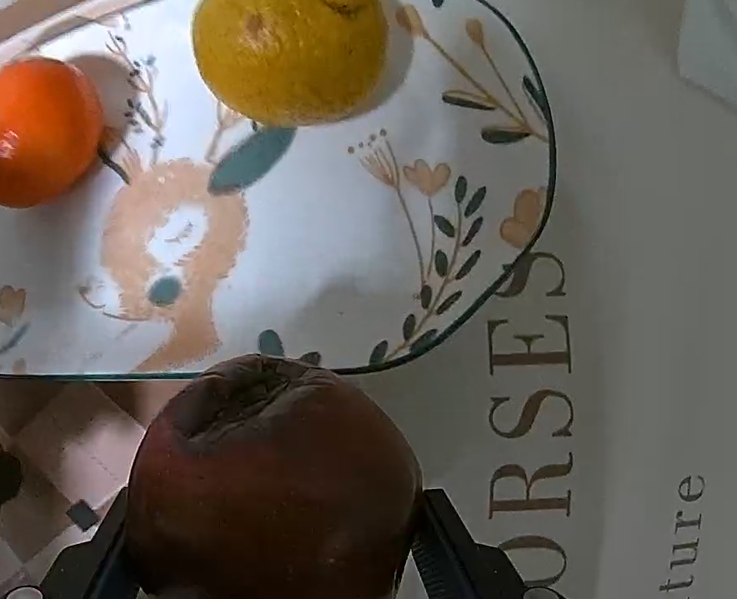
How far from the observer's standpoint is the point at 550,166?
0.145m

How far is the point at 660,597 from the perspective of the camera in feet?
0.467

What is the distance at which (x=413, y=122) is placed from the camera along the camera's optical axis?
176mm

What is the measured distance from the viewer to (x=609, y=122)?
0.176m

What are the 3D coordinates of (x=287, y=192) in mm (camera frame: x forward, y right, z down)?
(178, -28, -38)

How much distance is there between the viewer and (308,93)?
0.141 meters

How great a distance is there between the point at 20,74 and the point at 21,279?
0.092 metres

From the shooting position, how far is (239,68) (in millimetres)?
133

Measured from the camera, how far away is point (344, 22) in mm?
132

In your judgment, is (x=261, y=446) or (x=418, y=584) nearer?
(x=261, y=446)

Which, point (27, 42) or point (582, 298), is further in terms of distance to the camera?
point (27, 42)

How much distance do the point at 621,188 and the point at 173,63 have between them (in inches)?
7.26

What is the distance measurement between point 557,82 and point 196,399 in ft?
0.573

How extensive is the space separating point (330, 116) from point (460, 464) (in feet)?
0.389

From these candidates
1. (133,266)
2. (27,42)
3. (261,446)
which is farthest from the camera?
(27,42)

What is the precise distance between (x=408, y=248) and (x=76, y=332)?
0.127 meters

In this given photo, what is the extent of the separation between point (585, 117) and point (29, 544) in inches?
11.67

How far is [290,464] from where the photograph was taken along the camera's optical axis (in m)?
0.084

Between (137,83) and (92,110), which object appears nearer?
(92,110)

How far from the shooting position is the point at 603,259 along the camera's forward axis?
168 mm

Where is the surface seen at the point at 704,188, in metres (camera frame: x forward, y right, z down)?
(0.166, 0.132, -0.047)

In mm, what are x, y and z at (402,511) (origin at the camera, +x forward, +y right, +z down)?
(92, 7, 40)

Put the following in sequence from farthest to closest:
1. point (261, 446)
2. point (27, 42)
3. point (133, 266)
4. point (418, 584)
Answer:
point (27, 42) > point (133, 266) > point (418, 584) > point (261, 446)
